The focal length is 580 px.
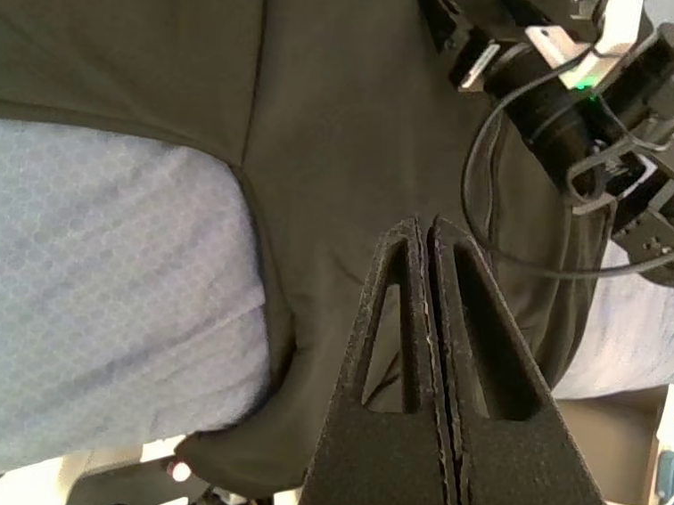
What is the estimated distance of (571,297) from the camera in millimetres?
623

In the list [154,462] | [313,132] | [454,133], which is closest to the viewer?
[313,132]

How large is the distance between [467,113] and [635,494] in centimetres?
121.2

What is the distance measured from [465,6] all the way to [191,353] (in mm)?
308

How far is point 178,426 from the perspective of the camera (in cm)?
39.2

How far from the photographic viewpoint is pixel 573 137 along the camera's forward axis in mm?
384

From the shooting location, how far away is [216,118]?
12.36 inches

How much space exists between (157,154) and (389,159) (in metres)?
0.170

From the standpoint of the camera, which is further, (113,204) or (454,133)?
(454,133)

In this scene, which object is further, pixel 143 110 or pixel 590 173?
pixel 590 173

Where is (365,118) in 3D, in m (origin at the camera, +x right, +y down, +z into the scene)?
(0.020, -0.089, 0.393)

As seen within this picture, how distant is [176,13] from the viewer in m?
0.294

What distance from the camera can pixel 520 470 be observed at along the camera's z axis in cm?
7.5

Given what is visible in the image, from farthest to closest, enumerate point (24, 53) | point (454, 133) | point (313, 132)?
point (454, 133) > point (313, 132) > point (24, 53)

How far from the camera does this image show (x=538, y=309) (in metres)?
0.587

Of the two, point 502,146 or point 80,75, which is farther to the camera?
point 502,146

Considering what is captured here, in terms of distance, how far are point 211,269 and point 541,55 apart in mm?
264

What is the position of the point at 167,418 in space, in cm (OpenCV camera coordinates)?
(-10.7, 10.5, 37.7)

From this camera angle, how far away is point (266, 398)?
0.412 meters

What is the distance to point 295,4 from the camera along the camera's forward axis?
338mm

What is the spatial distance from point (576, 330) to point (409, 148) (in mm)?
347

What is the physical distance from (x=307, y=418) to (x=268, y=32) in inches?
10.01

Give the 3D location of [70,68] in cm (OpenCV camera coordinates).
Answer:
(-11.6, -8.1, 26.4)
